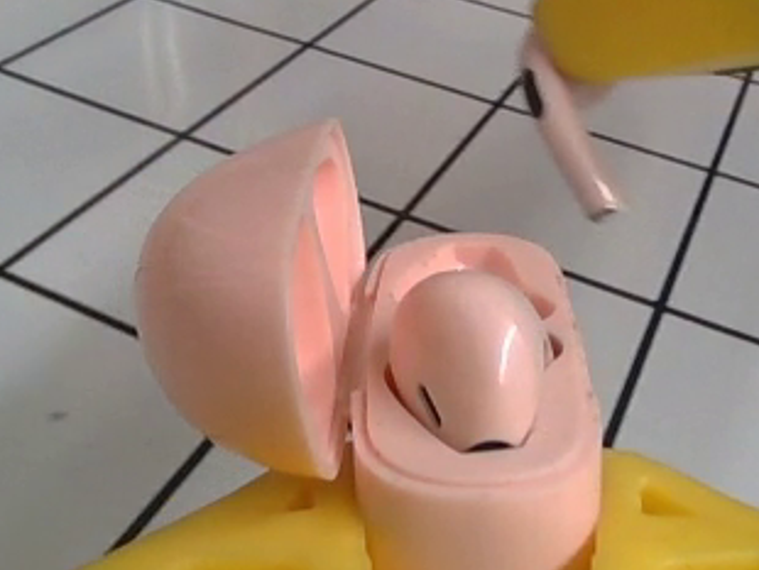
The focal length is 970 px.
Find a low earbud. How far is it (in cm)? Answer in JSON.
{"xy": [468, 338], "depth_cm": 7.4}
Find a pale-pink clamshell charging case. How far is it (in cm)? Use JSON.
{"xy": [263, 302], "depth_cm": 6.9}
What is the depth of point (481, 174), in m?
0.395
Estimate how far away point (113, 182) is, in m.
0.362
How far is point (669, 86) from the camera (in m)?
0.480
